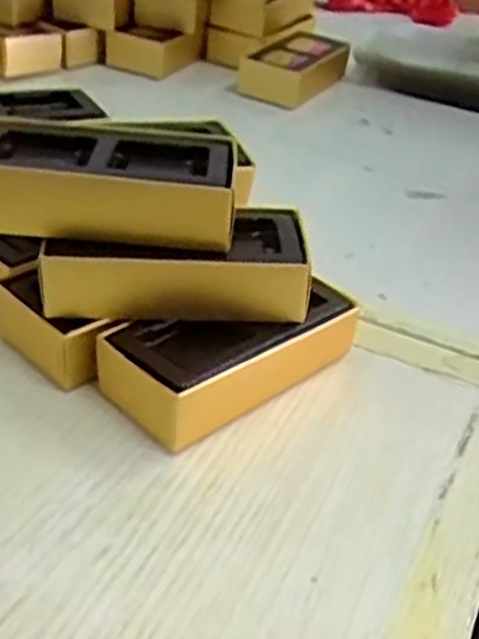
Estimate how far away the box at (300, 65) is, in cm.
72.7
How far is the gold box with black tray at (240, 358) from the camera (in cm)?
38.2
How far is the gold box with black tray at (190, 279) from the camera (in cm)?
37.3
